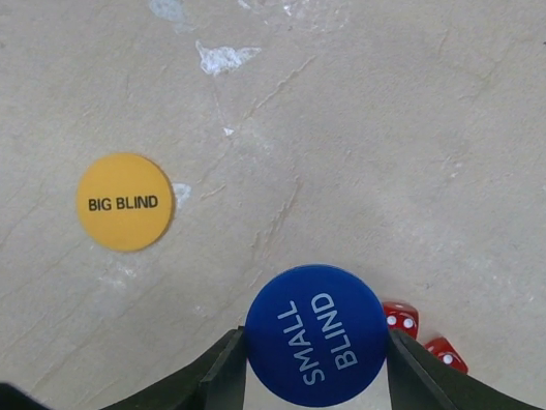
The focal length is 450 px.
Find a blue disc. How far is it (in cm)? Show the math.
Position in the image: (315, 325)
Edge pixels: (316, 265), (316, 406)
Apparent span = 406 - 265 = 141 px
Physical span: about 4.7 cm
Depth = focal length * physical span / apparent span = 450 * 4.7 / 141 = 15.0 cm
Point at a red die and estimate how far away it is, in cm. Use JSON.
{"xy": [400, 313], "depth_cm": 20.3}
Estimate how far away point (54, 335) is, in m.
0.226
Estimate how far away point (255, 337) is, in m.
0.146
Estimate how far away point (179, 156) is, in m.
0.218
